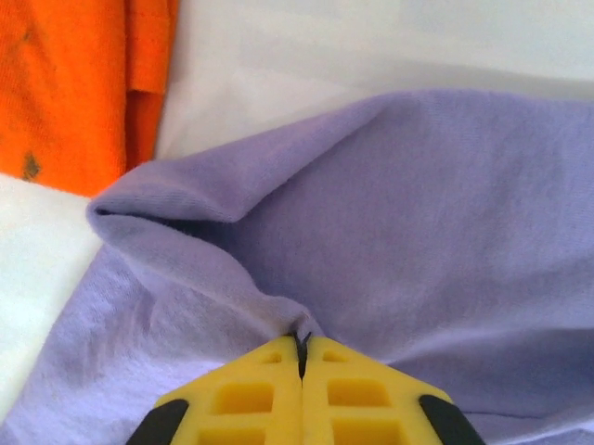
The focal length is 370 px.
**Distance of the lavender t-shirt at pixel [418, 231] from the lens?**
98 mm.

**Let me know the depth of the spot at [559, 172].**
90 mm.

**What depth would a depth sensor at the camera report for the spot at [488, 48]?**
90 mm.

